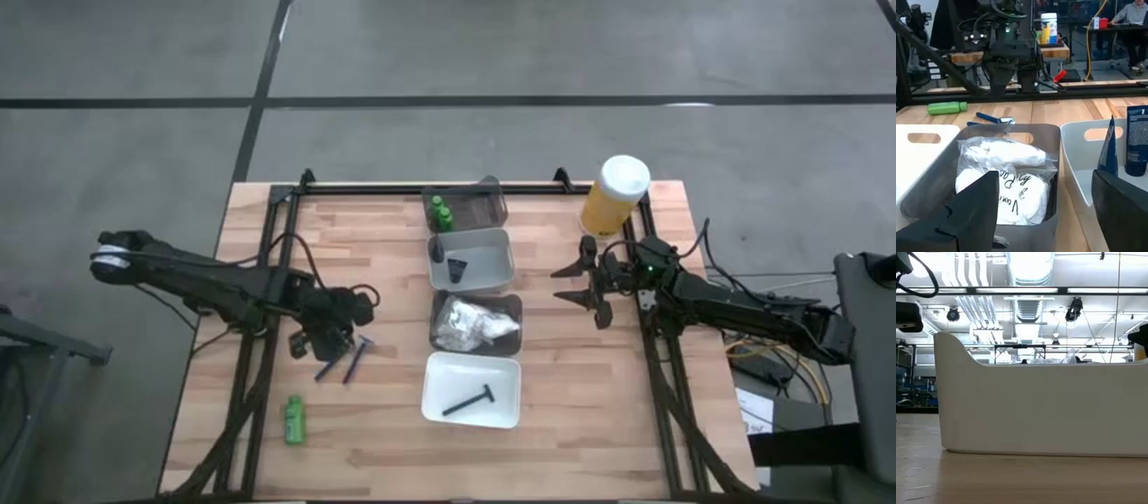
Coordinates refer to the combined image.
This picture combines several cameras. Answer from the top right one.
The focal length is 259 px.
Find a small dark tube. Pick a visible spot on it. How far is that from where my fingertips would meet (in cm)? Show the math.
Where the fingertips would meet: pixel (1051, 184), depth ~ 10.9 cm
Small dark tube: pixel (1142, 139), depth ~ 35.2 cm
Forward = object depth - fingertip depth = 35.2 - 10.9 = 24.3 cm
Right of the fingertips ~ 14.9 cm
Down from the fingertips ~ -2.1 cm
Distance = sqrt(forward**2 + right**2 + down**2) = sqrt(24.3**2 + 14.9**2 + (-2.1)**2) = 28.6 cm
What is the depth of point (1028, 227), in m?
0.195
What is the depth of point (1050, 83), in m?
0.775
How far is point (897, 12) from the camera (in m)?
0.681
